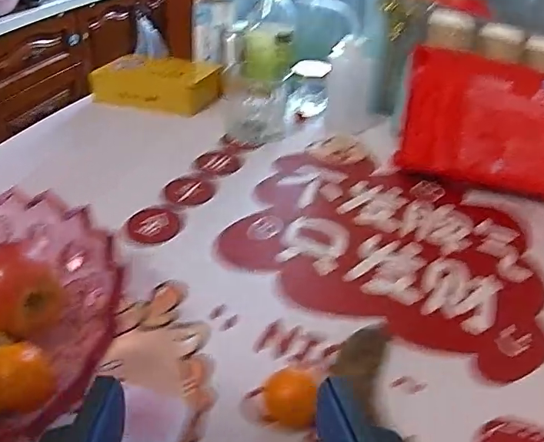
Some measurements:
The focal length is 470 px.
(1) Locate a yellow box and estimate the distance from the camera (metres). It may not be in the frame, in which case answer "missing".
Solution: 157,85, 0.648 metres
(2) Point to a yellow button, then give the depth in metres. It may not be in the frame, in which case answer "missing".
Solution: missing
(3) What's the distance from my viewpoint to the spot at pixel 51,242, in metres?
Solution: 0.344
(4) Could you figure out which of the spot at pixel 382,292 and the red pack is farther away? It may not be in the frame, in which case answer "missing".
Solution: red pack
